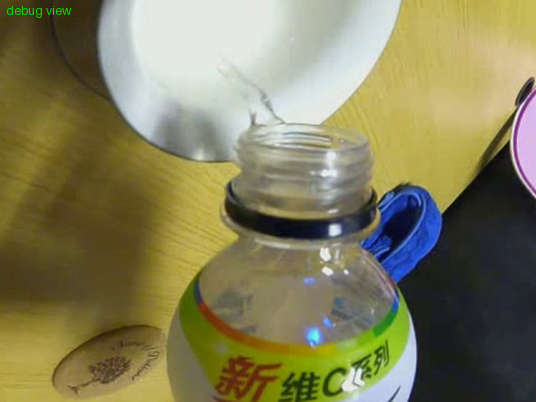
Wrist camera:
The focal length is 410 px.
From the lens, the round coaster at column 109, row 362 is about 25 centimetres away.
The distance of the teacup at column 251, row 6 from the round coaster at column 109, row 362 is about 26 centimetres.
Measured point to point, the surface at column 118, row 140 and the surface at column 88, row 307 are 12 centimetres apart.
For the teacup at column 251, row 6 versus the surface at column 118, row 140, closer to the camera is the teacup at column 251, row 6.
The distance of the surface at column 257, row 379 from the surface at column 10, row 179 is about 13 centimetres.
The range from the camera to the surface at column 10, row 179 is 14 centimetres.
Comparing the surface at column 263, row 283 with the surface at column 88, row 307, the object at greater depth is the surface at column 88, row 307.
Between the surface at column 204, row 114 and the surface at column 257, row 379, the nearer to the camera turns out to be the surface at column 257, row 379.
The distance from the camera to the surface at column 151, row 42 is 10 centimetres.
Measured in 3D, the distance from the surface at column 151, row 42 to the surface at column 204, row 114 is 3 centimetres.
